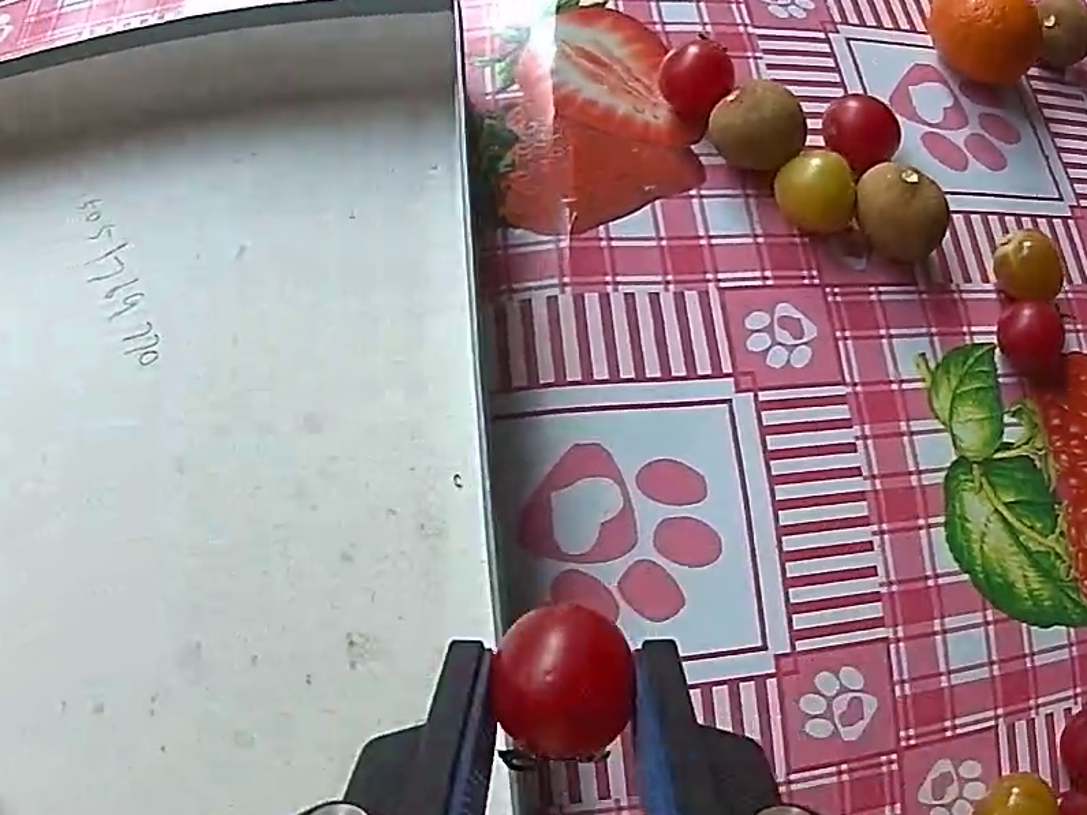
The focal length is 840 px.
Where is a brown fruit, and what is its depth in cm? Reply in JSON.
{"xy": [758, 130], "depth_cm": 20.5}
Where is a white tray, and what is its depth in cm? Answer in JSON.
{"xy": [114, 486], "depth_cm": 18.6}
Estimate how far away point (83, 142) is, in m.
0.210
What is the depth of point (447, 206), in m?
0.212
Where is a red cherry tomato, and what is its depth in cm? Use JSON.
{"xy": [560, 672], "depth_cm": 11.1}
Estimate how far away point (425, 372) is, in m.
0.200
